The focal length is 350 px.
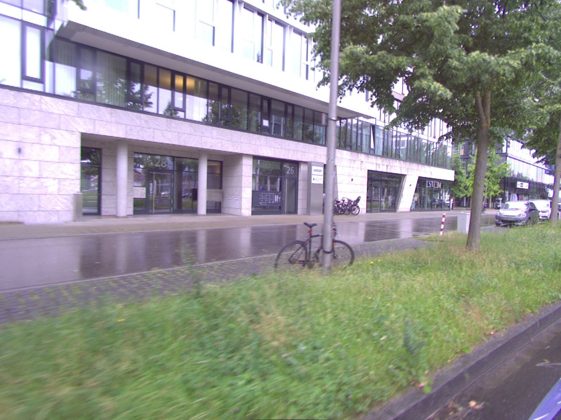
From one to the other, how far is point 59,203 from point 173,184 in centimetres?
791

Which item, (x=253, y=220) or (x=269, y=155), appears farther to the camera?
(x=269, y=155)

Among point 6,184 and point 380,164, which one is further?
point 380,164

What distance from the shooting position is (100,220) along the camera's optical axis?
569 inches

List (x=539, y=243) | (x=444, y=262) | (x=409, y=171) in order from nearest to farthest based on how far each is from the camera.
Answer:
(x=444, y=262), (x=539, y=243), (x=409, y=171)

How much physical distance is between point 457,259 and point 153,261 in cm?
599

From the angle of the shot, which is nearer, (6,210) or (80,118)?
(6,210)

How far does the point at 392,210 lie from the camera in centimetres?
3059

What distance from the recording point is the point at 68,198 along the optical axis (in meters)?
14.0

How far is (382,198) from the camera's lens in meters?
30.7

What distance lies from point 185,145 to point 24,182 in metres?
6.62

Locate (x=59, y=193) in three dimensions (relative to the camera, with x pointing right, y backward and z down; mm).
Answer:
(-8574, -13809, -641)

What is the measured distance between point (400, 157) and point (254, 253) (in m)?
25.9

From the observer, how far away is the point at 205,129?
58.5ft

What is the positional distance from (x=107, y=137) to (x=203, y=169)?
16.1ft

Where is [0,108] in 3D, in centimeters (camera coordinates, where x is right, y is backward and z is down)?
(-981, -1252, -344)

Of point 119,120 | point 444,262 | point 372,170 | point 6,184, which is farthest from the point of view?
point 372,170

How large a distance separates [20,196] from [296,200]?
1452 cm

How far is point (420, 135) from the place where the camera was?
1314 inches

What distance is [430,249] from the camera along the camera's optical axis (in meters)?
7.60

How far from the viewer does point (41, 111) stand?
1331cm

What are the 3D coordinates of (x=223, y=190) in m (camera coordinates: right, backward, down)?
(-3.43, -21.25, -1.17)

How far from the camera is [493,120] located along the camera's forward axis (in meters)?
8.82
